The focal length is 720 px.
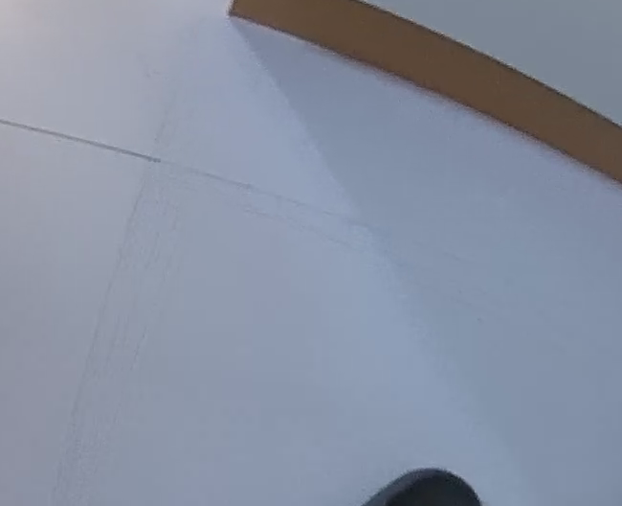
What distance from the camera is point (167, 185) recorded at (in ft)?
2.064

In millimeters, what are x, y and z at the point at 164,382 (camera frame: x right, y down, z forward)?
(-116, 99, 538)

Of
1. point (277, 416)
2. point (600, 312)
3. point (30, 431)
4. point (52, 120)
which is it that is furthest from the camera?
point (600, 312)

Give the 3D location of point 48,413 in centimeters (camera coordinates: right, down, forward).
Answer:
(-19.9, 11.3, 49.5)

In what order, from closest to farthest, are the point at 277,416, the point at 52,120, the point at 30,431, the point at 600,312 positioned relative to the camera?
the point at 30,431, the point at 277,416, the point at 52,120, the point at 600,312

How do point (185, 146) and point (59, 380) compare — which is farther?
point (185, 146)

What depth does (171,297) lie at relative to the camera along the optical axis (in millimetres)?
576

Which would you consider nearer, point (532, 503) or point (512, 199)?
point (532, 503)

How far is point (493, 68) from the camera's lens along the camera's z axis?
2.488ft

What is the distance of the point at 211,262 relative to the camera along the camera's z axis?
23.80 inches

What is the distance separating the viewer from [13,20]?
674 millimetres

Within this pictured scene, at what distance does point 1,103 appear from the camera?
0.619m

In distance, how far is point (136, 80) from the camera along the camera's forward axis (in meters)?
0.679

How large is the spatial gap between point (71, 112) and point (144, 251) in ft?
0.548

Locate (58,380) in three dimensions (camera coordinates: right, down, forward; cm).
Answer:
(-19.4, 9.1, 51.0)

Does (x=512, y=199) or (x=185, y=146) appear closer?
(x=185, y=146)

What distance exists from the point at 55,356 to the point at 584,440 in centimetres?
50.3

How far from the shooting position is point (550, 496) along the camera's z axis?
1.983 feet

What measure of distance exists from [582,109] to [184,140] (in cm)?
44.8

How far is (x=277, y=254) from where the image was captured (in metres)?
0.631

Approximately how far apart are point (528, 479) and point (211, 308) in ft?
1.077

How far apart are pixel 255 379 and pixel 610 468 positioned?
37.6 cm

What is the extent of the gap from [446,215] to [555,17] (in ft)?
0.795
